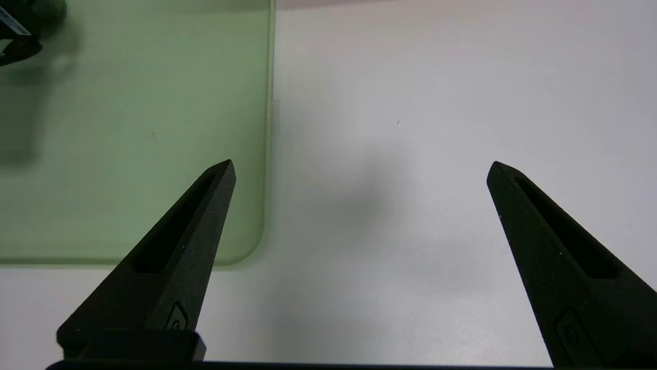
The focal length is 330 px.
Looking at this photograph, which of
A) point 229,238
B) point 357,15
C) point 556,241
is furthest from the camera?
point 357,15

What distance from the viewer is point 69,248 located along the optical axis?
28.3cm

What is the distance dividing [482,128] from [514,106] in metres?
0.031

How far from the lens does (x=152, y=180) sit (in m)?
0.285

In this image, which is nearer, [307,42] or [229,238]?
[229,238]

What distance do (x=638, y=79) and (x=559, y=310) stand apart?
279 mm

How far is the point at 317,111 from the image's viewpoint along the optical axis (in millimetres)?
281

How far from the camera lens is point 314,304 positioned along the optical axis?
256 millimetres

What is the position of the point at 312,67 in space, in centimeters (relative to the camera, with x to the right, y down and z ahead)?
(-1.6, -10.4, 28.8)

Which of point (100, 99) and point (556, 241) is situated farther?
point (100, 99)

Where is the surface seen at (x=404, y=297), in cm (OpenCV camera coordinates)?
(5.5, 8.2, 24.9)

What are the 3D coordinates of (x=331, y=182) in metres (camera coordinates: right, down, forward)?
(0.000, -0.004, 0.269)

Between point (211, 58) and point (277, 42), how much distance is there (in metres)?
0.062

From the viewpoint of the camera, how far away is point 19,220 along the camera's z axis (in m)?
0.292

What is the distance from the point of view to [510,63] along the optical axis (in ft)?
0.882

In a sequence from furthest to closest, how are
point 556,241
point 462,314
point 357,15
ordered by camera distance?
point 357,15 → point 462,314 → point 556,241

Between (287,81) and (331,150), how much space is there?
0.242ft

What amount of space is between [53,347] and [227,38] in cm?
30.1

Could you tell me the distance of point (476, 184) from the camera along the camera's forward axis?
0.841 ft

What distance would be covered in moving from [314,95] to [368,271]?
151mm

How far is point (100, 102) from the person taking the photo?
303 millimetres

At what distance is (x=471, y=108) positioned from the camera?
0.267 meters

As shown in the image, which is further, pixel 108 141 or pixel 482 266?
pixel 108 141
